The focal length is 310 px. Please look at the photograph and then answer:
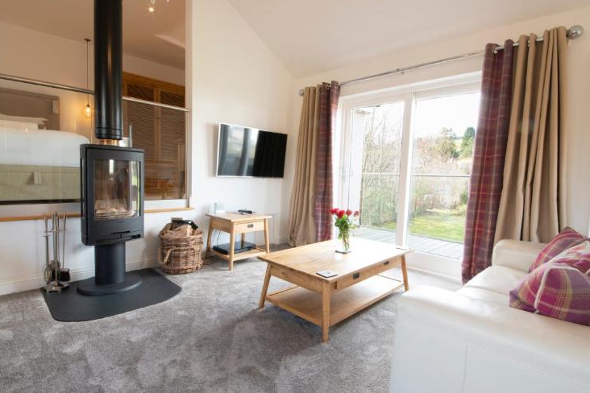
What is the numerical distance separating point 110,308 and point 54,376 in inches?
30.8

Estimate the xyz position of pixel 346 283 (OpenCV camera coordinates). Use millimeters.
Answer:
(357, 609, 2163)

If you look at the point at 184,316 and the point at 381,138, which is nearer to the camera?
the point at 184,316

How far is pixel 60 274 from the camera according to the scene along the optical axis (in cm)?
270

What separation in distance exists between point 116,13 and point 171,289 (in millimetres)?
2390

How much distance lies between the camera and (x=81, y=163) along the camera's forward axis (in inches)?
98.1

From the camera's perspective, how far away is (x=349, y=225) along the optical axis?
2.61 meters

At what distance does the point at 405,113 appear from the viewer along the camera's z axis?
11.8 feet

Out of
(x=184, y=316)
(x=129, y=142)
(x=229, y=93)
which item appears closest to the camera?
(x=184, y=316)

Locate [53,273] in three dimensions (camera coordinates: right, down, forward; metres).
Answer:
(-2.12, 0.68, 2.68)

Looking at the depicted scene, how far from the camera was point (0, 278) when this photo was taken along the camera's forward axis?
249cm

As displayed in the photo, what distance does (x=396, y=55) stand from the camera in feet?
11.7

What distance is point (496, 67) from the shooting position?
2852 millimetres

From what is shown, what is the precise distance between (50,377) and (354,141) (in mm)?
3783

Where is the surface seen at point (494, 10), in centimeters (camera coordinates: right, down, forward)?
(176, -164, 278)

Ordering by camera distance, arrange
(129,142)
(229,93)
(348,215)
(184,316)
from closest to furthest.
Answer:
1. (184,316)
2. (348,215)
3. (129,142)
4. (229,93)

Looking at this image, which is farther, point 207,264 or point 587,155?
point 207,264

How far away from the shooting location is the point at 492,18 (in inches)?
112

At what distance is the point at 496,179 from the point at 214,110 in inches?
120

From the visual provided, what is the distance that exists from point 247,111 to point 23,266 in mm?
2807

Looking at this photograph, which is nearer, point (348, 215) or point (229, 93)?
point (348, 215)

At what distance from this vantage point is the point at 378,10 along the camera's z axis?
3177mm

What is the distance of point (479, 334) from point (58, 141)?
136 inches
